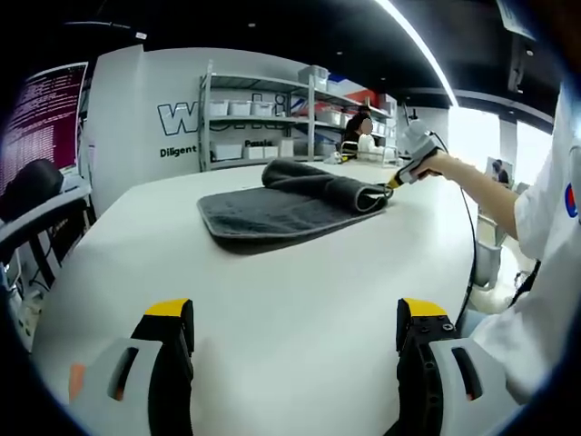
What's the distance between point 402,89 and point 390,140, in m? 1.66 metres
Depth difference? point 390,140 vs. point 306,69. (Unit: m) 2.03 metres
Tell me the distance from the viewpoint to point 402,89. (Unit: m) 3.86 metres
When you look at this photo, can you tell me which of the two, point 168,133 or point 433,203, is positioned farther away from the camera that took it? point 168,133
Which is at a greater distance from the camera, point 380,149 or point 204,227? point 380,149
